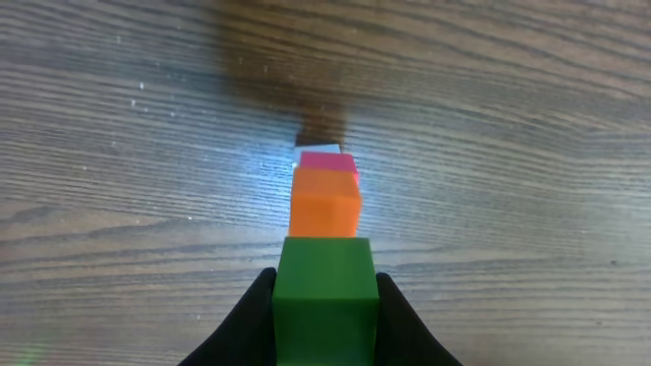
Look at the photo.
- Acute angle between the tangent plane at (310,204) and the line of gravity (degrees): 80°
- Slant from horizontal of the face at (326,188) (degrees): 80°
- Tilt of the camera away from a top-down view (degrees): 24°
